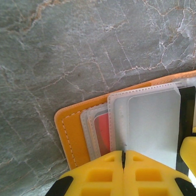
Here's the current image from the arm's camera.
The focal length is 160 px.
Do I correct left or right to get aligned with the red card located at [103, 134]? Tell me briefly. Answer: Left, no doubt.
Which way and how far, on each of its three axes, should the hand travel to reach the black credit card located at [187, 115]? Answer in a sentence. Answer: Move the gripper 44 mm to the right, 13 mm up and 27 mm forward.
